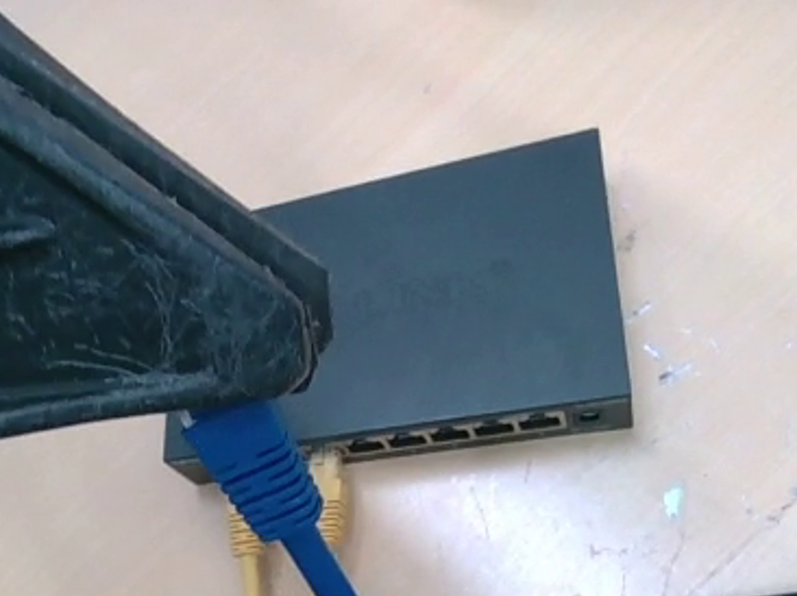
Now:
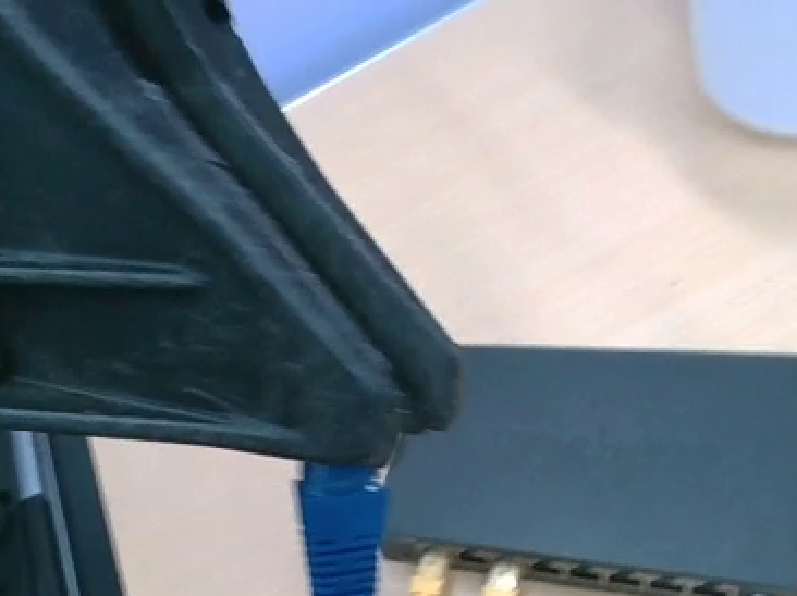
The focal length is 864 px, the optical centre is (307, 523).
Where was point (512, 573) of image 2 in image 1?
[330, 461]
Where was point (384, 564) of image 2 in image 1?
[197, 491]
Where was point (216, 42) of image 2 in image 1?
moved
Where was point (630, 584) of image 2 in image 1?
[456, 437]
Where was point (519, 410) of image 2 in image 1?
hidden
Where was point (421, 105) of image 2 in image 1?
out of view
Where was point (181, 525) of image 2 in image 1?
out of view
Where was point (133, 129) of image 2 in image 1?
moved
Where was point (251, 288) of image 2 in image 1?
moved
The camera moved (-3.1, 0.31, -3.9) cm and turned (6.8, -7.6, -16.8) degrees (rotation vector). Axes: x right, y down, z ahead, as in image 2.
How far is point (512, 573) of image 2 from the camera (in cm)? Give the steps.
In image 1: (330, 461)
Lens distortion: small
Corrected for the turn = (330, 461) rotated by (-6.8, 7.6, 16.8) degrees = (446, 589)
Disparity in x = 446 − 512 = -66 px
Pixels from centre = 446 − 307 = 139 px
Depth = (focal length × move right − pixels from centre × move ahead) / disparity = (864 × (-3.1) − 139 × (-3.9)) / (-66) = (-2678.4 − (-542.1)) / (-66) = -2136.3 / (-66) = 32.4 cm
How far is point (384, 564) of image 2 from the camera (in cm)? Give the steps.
In image 1: (197, 491)
Lens distortion: small
Corrected for the turn = (197, 491) rotated by (-6.8, 7.6, 16.8) degrees = (310, 579)
Disparity in x = 310 − 384 = -74 px
Pixels from centre = 310 − 307 = 3 px
Depth = (focal length × move right − pixels from centre × move ahead) / disparity = (864 × (-3.1) − 3 × (-3.9)) / (-74) = (-2678.4 − (-11.7)) / (-74) = -2666.7 / (-74) = 36.0 cm
